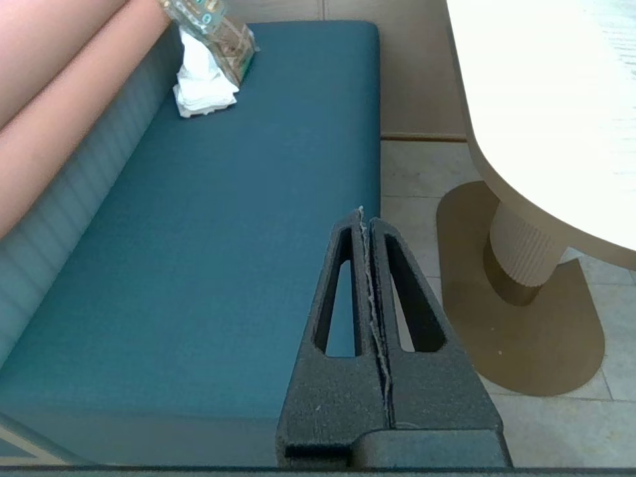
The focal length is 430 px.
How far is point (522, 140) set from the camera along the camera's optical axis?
39.8cm

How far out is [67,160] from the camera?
699 millimetres

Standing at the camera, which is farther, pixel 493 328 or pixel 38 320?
pixel 493 328

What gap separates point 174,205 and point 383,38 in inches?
38.07

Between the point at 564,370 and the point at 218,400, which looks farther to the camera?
the point at 564,370

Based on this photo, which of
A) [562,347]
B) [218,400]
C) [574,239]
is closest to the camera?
[574,239]

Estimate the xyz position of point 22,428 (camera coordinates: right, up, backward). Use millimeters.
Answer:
(-419, -270, -608)

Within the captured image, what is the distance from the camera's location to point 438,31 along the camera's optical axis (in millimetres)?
1340

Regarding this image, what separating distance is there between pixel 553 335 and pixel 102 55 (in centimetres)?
115.3

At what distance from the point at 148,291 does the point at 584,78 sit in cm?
62.5

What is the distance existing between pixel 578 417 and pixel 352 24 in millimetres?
1166

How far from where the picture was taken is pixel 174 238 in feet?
2.320

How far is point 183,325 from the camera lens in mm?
597

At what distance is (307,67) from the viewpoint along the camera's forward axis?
108.1 cm

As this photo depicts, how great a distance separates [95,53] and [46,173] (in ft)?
0.756

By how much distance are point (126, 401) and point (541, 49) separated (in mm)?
665

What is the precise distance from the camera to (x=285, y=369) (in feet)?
1.803

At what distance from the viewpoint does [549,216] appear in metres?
0.335

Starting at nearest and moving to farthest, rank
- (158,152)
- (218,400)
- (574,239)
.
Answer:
1. (574,239)
2. (218,400)
3. (158,152)

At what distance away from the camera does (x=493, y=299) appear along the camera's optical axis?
115.7cm

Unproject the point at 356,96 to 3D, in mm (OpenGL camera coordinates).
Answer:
(87, 320, -979)

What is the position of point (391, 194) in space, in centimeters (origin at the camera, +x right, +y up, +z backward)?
(24.2, 14.6, -143.9)

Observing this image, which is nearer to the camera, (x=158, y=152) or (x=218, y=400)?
(x=218, y=400)
